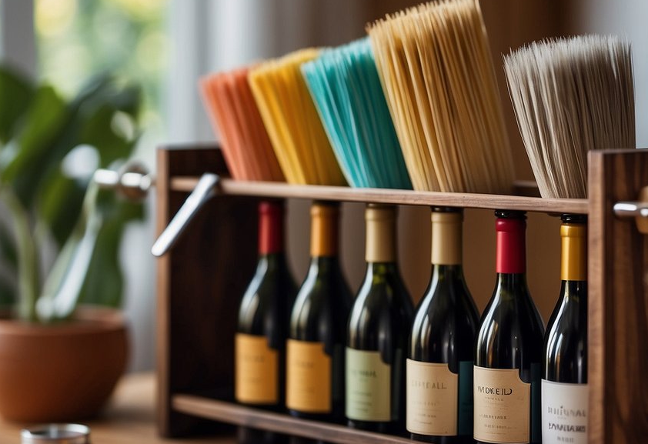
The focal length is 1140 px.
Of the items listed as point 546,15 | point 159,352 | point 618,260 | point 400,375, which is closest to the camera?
point 618,260

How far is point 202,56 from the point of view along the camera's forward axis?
101 inches

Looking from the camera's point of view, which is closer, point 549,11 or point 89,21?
point 89,21

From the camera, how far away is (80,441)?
1.23 m

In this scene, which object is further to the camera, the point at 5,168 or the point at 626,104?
the point at 5,168

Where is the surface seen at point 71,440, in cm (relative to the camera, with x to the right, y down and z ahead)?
(-27, 23, 122)

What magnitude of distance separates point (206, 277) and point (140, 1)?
4.58 feet

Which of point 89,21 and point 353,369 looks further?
point 89,21

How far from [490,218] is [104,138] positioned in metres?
0.74

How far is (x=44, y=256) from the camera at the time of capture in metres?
2.41

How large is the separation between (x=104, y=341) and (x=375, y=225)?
0.49 m

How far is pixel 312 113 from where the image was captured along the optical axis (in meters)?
1.20

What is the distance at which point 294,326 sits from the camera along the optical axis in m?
1.20

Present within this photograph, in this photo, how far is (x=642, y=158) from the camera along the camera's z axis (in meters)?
0.94

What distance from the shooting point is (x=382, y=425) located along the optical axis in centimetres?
111

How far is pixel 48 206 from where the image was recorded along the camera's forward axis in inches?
64.6

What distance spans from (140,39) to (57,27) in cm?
21

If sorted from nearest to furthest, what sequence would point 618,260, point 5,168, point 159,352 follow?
1. point 618,260
2. point 159,352
3. point 5,168

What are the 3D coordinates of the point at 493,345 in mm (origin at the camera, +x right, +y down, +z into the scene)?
(151, 110, 1006)

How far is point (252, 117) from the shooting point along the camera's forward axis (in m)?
1.26

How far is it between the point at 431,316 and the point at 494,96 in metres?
0.22

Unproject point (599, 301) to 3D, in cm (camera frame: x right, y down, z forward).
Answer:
(23, 6, 92)

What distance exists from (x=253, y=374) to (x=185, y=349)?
0.15 metres
